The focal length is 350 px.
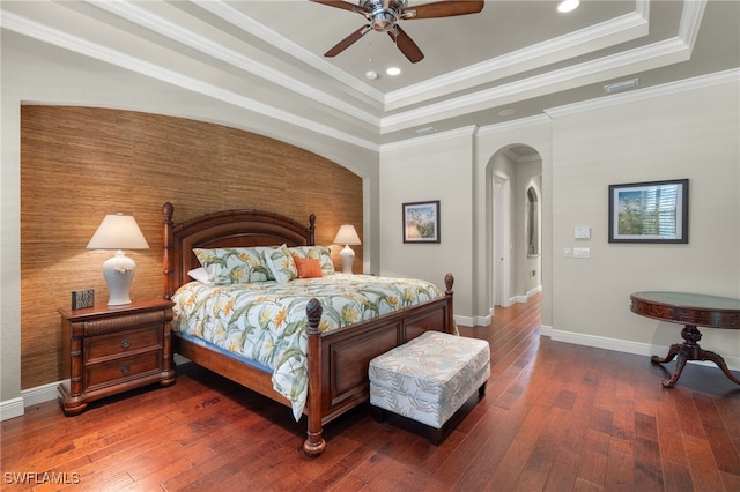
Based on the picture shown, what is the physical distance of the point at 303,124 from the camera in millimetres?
4594

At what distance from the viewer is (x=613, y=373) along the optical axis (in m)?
3.22

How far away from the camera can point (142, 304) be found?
114 inches

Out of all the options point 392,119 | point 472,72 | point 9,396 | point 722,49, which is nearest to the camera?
point 9,396

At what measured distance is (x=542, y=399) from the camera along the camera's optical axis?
8.93 feet

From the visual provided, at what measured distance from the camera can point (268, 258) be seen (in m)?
3.74

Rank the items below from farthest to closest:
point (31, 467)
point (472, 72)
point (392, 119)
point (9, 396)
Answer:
point (392, 119)
point (472, 72)
point (9, 396)
point (31, 467)

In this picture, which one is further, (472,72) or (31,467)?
(472,72)

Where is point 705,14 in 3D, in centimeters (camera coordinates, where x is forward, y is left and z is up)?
(249, -242, 167)

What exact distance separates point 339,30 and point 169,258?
8.77 ft

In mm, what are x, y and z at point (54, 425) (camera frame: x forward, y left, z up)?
(2379, 2168, -1237)

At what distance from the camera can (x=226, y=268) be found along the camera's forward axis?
133 inches

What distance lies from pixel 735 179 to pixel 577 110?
5.32ft

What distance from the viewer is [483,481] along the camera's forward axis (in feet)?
5.97

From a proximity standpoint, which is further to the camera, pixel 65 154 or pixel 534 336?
pixel 534 336

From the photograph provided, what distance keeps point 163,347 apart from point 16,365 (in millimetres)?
914

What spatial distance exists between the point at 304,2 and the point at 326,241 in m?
3.08

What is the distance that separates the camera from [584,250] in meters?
4.09

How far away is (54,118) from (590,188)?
5.26 metres

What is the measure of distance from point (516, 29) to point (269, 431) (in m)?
3.87

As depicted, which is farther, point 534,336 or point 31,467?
point 534,336

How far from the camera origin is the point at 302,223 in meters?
4.82

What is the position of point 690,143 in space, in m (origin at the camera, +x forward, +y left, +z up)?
(3.46, -3.21, 1.02)
